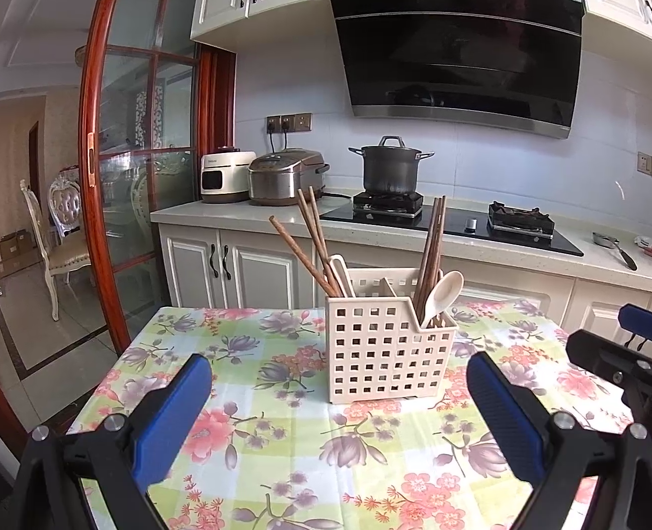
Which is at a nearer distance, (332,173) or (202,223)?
(202,223)

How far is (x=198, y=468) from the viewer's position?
248mm

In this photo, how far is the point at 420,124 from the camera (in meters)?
1.176

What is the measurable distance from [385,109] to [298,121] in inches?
18.22

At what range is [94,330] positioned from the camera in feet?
5.594

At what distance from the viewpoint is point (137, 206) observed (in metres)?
1.256

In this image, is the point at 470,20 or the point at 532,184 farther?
the point at 532,184

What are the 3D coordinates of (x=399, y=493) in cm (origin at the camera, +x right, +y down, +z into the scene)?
(6.7, 21.5, 22.9)

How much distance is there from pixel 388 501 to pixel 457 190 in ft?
4.009

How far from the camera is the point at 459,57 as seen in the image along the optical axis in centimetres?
84.4

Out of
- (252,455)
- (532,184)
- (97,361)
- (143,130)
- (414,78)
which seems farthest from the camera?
(97,361)

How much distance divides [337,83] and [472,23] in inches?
27.16

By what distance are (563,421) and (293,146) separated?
1539 millimetres

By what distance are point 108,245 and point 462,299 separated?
1390 millimetres

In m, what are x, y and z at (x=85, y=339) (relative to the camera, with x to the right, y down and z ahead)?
(-1.646, 0.494, 1.598)

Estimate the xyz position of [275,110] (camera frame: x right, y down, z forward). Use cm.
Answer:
(-26.3, -78.5, 143.1)

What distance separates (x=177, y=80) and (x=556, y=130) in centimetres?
175.3

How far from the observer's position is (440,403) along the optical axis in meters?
0.344

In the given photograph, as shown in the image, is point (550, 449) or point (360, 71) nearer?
point (550, 449)

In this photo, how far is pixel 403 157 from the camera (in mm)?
932

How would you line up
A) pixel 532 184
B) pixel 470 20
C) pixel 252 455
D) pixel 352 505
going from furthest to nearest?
pixel 532 184 → pixel 470 20 → pixel 252 455 → pixel 352 505

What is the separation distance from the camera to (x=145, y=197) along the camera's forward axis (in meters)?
1.297

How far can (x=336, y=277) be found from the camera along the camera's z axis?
35.9 centimetres
